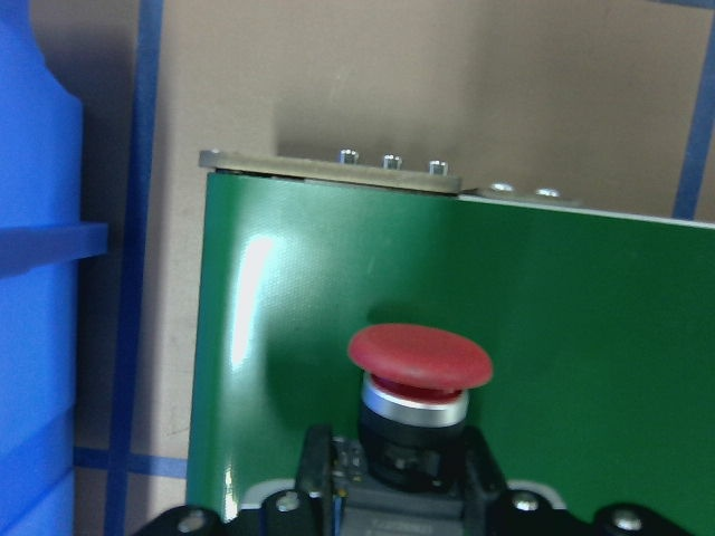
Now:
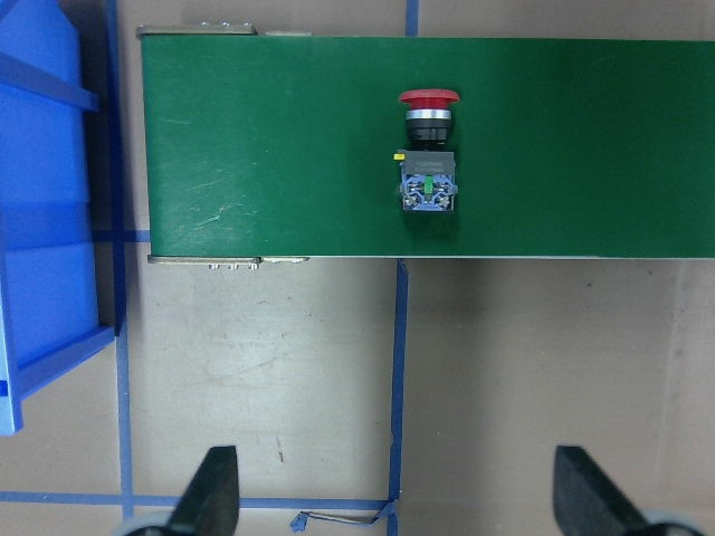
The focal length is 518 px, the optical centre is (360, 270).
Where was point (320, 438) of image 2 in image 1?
out of view
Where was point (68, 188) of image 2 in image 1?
[32, 411]
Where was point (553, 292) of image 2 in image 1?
out of view
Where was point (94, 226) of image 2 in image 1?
[79, 441]
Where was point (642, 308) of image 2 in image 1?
out of view
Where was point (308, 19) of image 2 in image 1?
[510, 126]
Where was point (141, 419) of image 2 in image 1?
out of view
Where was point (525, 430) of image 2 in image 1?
out of view
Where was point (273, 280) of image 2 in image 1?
out of view
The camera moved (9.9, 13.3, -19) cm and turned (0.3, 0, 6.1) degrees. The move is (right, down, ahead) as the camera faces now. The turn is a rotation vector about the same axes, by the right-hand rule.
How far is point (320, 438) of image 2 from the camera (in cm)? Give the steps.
In image 1: out of view, so can't triangulate
Estimated depth ≈ 46.2 cm
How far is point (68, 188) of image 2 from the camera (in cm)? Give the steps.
In image 1: (32, 411)
Lens distortion: small
Corrected for the turn = (32, 411) rotated by (-0.3, 0, -6.1) degrees = (48, 448)
Parallax in y = 448 - 188 = 260 px
Pixels from centre = 448 - 270 = 178 px
Depth = (focal length × move down - pixels from centre × move ahead) / parallax = (518 × 13.3 - 178 × (-19)) / 260 = (6889.4 - (-3382)) / 260 = 10271.4 / 260 = 39.5 cm
